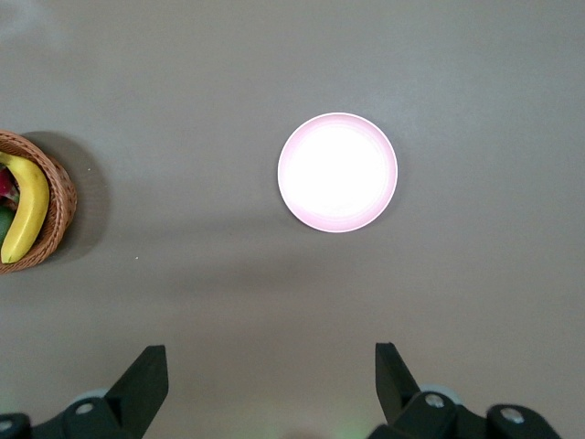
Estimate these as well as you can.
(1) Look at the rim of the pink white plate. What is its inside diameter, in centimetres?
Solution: 17.8 centimetres.
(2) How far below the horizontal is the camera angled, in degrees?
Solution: 79°.
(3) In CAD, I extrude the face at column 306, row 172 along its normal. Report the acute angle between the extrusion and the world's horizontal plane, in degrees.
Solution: 88°.
